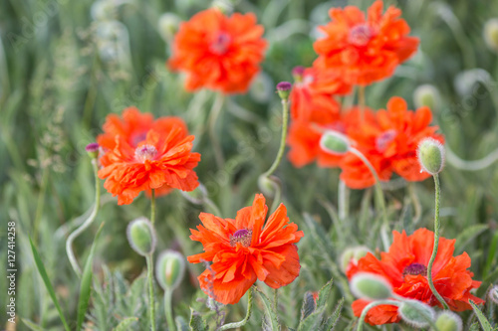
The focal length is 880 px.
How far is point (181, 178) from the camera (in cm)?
49.9
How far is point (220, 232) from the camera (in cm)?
47.2
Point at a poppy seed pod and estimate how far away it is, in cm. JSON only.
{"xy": [371, 286], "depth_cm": 42.5}
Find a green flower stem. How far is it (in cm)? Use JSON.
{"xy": [435, 243], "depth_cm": 46.3}
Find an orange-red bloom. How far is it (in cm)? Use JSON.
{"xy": [415, 274], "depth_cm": 50.7}
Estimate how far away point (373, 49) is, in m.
0.604
